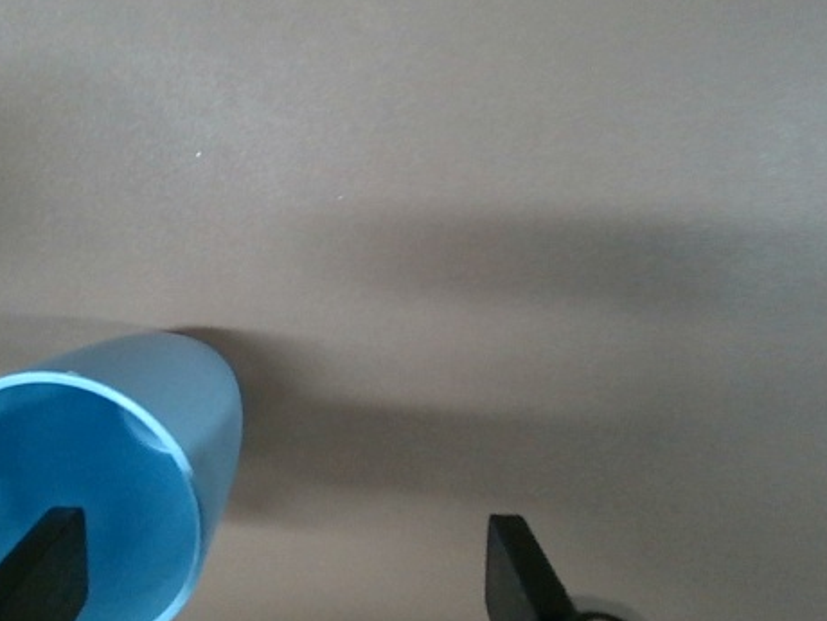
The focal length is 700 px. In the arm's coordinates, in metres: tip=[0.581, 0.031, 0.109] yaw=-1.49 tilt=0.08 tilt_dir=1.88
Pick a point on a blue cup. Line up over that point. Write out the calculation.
Blue cup: pixel (119, 427)
Going straight down, the gripper lands at: (327, 416)
Error right in the picture ≈ -0.084 m
Error up in the picture ≈ -0.003 m
Picture right, in the arm's axes = (cos(yaw), sin(yaw)) = (cos(-1.49), sin(-1.49)) = (0.081, -0.997)
Picture up, in the arm's axes = (-sin(yaw), cos(yaw)) = (0.997, 0.081)
Move = error right × picture right + error up × picture up = -0.084 × (0.081, -0.997) + (-0.003) × (0.997, 0.081) = (-0.010, 0.084) m
Target = tip + move = (0.581, 0.031) + (-0.010, 0.084) = (0.571, 0.115) m
Length of the move = √((-0.010)² + 0.084²) = 0.085 m
Lined up before moving (within 0.02 m)? 0.085 ≥ 0.02, so no
